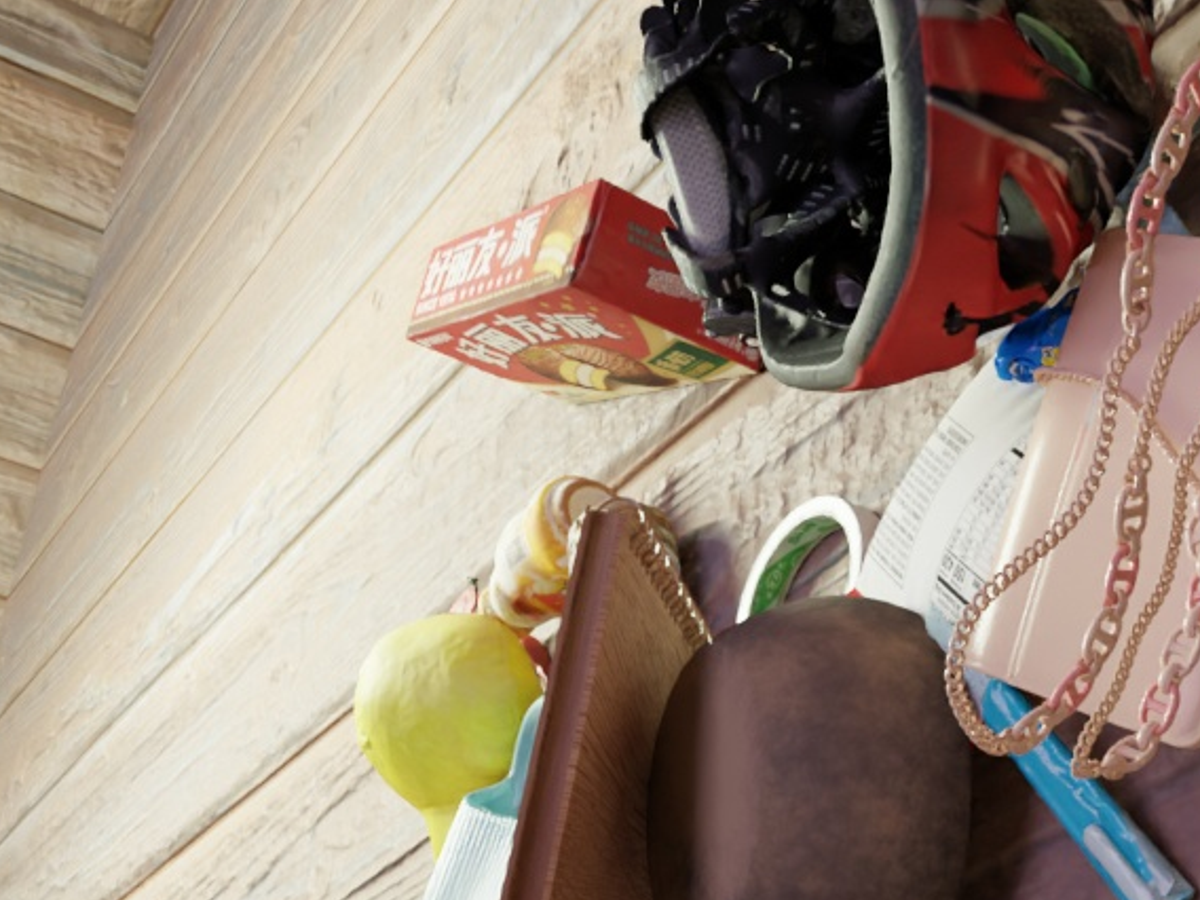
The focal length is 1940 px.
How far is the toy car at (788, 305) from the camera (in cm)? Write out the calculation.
Edges: (698, 292), (867, 277)
True size: about 7.9 cm
Size in pixels = sqrt((867 - 698)^2 + (292 - 277)^2) = 170 px
Depth = focal length * true size / size in pixels = 1940 * 7.9 / 170 = 90.2 cm
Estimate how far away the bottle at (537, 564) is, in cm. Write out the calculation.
Edges: (574, 475), (509, 626)
True size: about 8.9 cm
Size in pixels = sqrt((574 - 509)^2 + (626 - 475)^2) = 164 px
Depth = focal length * true size / size in pixels = 1940 * 8.9 / 164 = 105.3 cm
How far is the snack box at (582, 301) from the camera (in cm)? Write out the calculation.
Edges: (408, 327), (759, 370)
True size: about 19.0 cm
Size in pixels = sqrt((759 - 408)^2 + (370 - 327)^2) = 354 px
Depth = focal length * true size / size in pixels = 1940 * 19.0 / 354 = 104.1 cm
